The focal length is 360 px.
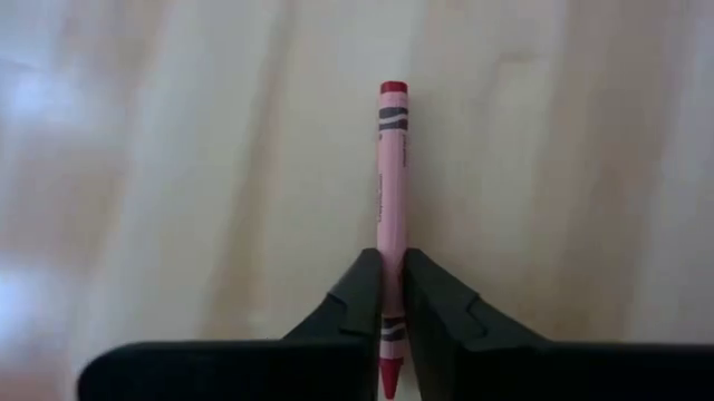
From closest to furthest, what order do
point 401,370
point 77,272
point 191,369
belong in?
1. point 191,369
2. point 401,370
3. point 77,272

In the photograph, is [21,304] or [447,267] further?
[21,304]

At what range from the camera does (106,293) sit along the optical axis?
0.125 metres

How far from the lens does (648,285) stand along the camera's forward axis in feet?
0.322

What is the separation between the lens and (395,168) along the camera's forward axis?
0.098 metres

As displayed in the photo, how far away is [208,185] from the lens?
0.395 feet

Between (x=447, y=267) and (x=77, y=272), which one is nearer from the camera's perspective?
(x=447, y=267)

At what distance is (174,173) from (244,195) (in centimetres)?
2.7

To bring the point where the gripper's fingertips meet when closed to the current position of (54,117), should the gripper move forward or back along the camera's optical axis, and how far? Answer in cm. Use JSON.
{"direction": "forward", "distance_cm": 2.2}

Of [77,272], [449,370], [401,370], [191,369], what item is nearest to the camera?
[191,369]

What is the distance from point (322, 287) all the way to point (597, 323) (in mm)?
79

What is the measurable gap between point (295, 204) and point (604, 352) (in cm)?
9.3

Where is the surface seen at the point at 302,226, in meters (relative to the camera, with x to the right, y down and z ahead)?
(-0.018, 0.007, 0.115)

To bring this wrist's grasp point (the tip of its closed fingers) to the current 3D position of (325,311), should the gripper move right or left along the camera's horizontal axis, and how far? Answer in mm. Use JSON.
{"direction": "left", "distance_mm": 17}

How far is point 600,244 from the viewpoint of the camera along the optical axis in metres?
0.101

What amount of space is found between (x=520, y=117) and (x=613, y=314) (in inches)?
2.40

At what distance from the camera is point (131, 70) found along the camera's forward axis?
127mm

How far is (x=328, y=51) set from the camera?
0.116 m

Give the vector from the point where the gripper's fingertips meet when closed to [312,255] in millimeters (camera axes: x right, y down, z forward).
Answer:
(-25, -3, 4)

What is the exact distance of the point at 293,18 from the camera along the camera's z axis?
11.9 cm

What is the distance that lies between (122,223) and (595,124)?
0.155 metres

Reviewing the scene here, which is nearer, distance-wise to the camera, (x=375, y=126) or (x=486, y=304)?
(x=486, y=304)

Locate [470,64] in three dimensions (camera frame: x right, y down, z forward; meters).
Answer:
(0.033, -0.042, 0.109)

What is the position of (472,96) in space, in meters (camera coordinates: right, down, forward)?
(0.034, -0.032, 0.108)

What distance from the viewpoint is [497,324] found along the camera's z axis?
64mm

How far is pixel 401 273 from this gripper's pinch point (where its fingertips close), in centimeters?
1.4
